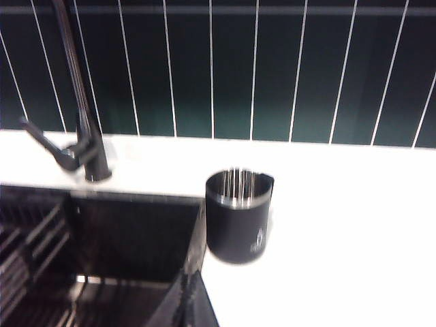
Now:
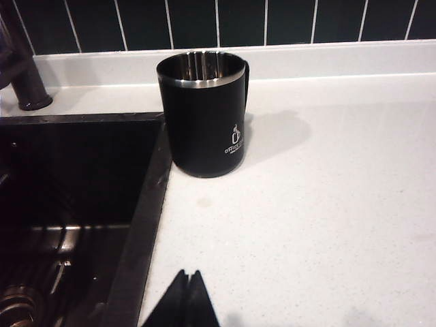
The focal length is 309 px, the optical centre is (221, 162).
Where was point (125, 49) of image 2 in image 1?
[174, 136]
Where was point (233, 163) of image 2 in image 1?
[256, 257]
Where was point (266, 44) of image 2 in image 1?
[290, 141]
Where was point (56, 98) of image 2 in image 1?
[115, 171]
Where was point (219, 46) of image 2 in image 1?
[251, 139]
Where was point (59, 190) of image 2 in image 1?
[107, 249]
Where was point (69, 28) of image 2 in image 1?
[132, 118]
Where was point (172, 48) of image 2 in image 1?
[212, 138]
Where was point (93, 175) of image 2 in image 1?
[137, 240]
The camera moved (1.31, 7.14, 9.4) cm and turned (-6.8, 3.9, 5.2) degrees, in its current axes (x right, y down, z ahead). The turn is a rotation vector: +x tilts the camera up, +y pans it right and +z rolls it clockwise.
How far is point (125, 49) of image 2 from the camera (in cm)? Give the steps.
Match in image 1: (174, 136)
Lens distortion: small
Without the rotation = (174, 136) rotated by (6.8, -3.9, -5.2) degrees = (147, 103)
Shift in y = 103 − 49 = 54 px
Pixels from centre = 103 − 162 = -59 px
Depth = (focal length × move down − pixels from centre × move ahead) / shift = (309 × 7.14 − (-59) × 9.4) / 54 = (2206.26 − (-554.6)) / 54 = 2760.86 / 54 = 51.1 cm
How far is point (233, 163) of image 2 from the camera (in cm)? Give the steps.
Match in image 1: (256, 257)
Lens distortion: small
Without the rotation = (256, 257) rotated by (6.8, -3.9, -5.2) degrees = (241, 215)
Shift in y = 215 − 163 = 52 px
Pixels from centre = 215 − 162 = 53 px
Depth = (focal length × move down − pixels from centre × move ahead) / shift = (309 × 7.14 − 53 × 9.4) / 52 = (2206.26 − 498.2) / 52 = 1708.06 / 52 = 32.8 cm
